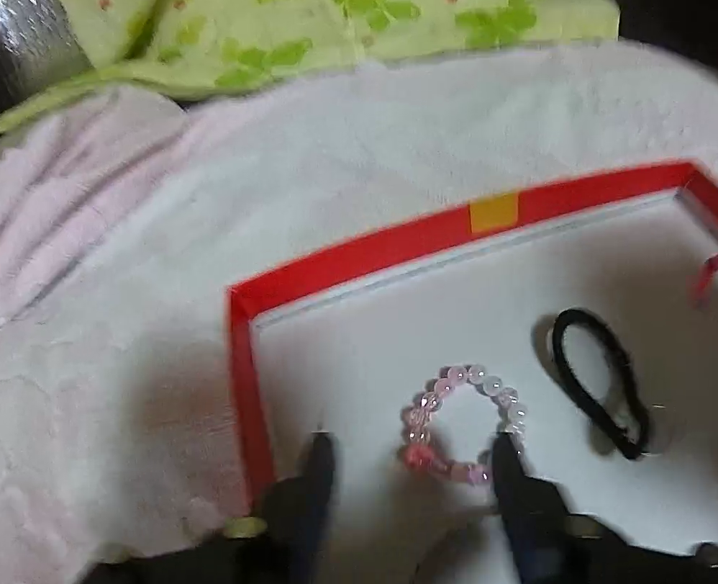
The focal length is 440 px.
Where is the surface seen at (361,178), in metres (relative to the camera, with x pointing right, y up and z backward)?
(0.001, 0.073, -0.276)

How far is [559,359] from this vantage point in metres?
0.157

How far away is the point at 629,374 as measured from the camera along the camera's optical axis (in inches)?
5.83

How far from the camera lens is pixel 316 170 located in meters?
0.292

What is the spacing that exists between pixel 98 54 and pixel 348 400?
646 millimetres

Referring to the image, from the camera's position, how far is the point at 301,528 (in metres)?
0.079

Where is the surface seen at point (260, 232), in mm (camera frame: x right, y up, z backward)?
(-60, 36, -261)

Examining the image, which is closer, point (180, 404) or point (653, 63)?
point (180, 404)

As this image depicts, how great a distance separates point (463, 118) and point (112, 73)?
386 millimetres

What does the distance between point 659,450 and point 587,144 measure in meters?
0.222

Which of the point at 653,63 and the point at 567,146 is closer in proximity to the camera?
the point at 567,146

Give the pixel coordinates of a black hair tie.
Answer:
(600, 380)

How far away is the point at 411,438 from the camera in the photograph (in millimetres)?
155

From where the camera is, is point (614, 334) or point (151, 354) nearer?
point (614, 334)

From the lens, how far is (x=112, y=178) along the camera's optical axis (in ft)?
1.041

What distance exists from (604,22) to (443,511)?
0.567m

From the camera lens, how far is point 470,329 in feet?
0.589

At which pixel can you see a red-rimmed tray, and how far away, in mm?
[352,259], 194 mm

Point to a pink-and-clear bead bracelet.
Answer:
(463, 425)

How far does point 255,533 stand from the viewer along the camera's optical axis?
75 mm
